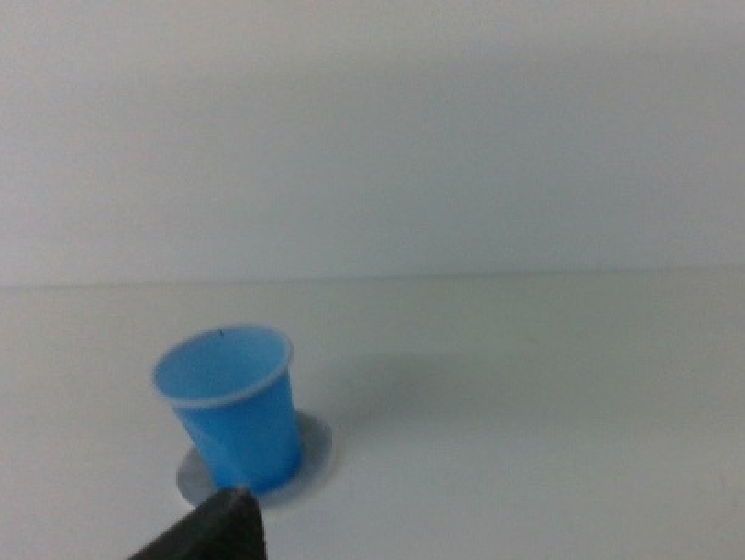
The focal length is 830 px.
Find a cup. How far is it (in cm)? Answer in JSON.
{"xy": [235, 404], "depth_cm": 39.9}
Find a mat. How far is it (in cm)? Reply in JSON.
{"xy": [312, 461], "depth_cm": 47.5}
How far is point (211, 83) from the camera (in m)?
0.580
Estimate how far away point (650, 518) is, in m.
0.416
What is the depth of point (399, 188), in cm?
61.0
